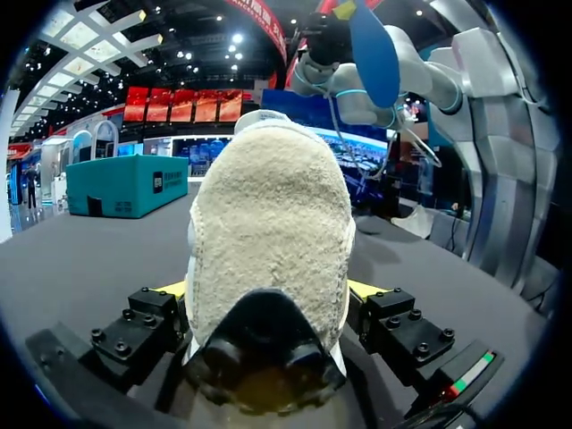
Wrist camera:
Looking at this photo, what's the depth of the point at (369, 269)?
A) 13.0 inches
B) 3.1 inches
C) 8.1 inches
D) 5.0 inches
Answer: C
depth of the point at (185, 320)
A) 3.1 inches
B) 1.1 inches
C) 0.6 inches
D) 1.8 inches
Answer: A
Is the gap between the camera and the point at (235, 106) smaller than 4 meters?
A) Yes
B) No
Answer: B
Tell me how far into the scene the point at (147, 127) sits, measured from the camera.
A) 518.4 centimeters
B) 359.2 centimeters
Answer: A
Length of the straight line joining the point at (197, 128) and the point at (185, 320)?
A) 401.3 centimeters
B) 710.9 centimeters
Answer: B
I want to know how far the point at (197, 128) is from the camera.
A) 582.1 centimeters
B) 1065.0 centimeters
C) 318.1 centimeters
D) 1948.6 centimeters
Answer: A
